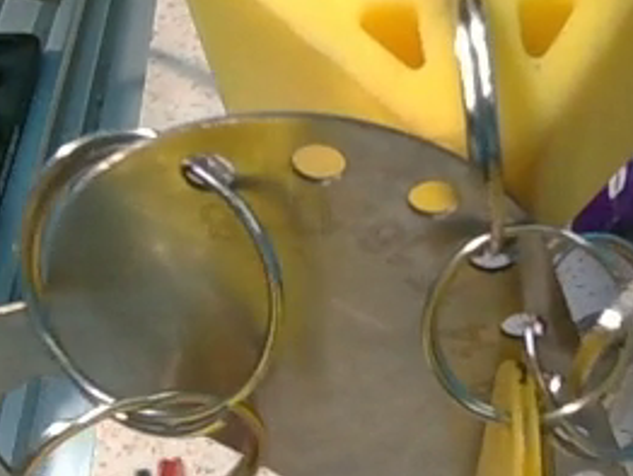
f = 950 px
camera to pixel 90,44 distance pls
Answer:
about 0.530 meters
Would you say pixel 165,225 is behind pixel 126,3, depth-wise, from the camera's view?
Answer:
no
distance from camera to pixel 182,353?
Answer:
about 0.097 meters
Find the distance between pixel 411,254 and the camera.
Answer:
about 0.083 meters
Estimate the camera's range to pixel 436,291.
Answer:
about 0.085 meters
